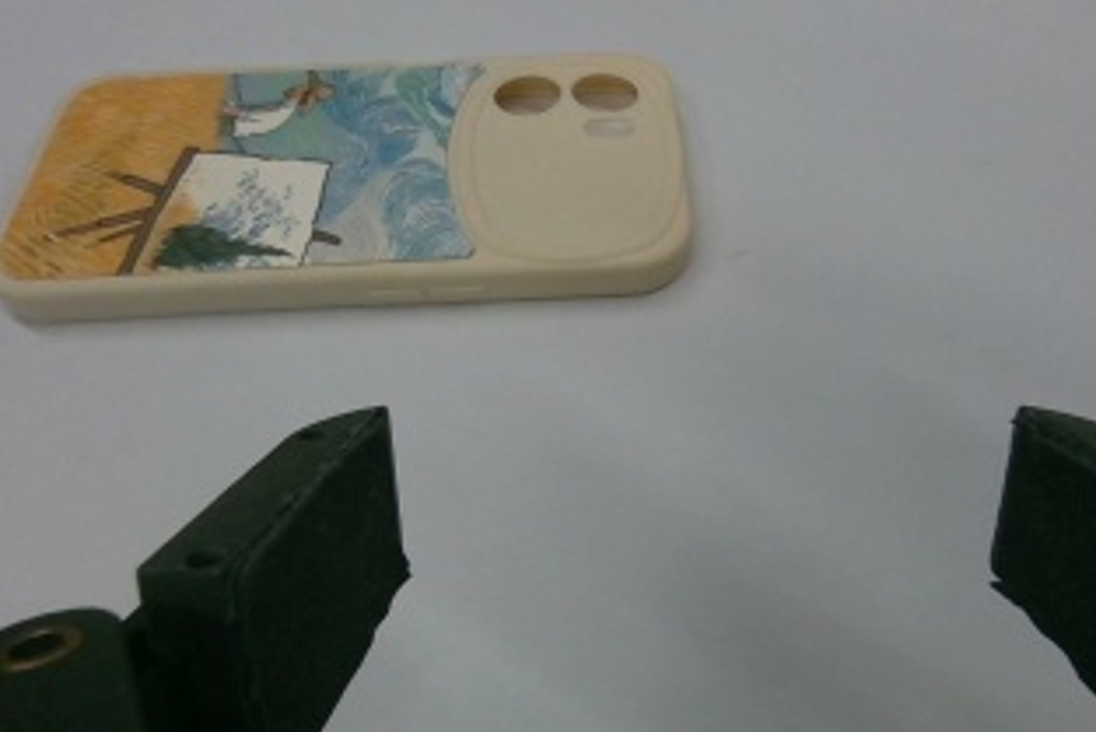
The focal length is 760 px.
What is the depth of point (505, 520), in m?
0.158
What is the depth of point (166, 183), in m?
0.190
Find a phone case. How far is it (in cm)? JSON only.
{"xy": [463, 180], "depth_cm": 19.3}
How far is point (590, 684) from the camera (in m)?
0.142
